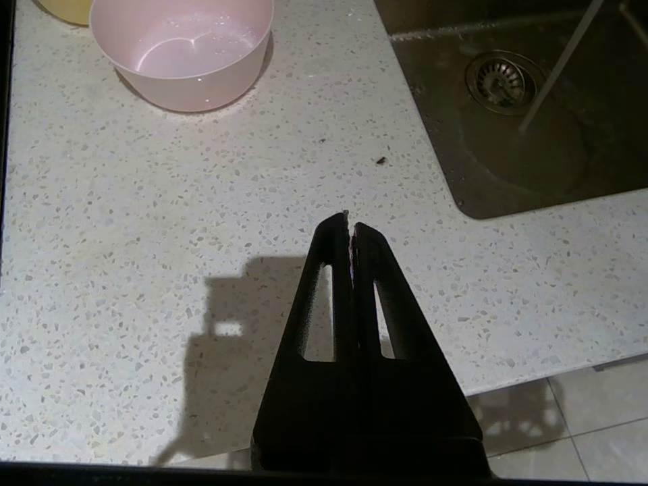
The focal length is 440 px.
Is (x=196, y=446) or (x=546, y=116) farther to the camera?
(x=546, y=116)

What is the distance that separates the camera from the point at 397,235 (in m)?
0.283

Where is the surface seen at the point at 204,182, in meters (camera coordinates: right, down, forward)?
(-0.081, -0.041, 0.292)

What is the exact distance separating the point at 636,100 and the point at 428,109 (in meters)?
0.286

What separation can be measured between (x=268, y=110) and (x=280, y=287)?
0.134 metres

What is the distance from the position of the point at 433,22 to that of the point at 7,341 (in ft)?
2.161

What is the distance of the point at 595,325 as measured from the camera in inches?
10.45

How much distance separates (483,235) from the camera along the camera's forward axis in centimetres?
28.6

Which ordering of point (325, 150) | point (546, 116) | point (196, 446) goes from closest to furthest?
point (196, 446) → point (325, 150) → point (546, 116)

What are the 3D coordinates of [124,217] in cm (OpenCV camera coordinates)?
(-13.0, -1.7, 27.9)

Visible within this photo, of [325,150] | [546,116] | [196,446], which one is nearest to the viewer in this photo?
[196,446]

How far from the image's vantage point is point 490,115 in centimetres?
59.7

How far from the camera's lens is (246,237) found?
10.90 inches

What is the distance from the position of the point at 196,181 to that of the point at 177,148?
3.1cm

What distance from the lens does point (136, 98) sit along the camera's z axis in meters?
0.316

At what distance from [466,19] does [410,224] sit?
1.703 feet

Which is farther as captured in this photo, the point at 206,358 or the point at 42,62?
the point at 42,62

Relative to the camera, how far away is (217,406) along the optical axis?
0.774 ft

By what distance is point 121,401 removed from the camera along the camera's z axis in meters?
0.234

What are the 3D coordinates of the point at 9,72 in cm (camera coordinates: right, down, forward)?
(-23.6, -12.8, 31.6)

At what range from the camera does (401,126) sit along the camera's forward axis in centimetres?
31.7

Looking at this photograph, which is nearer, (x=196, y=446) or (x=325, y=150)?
(x=196, y=446)
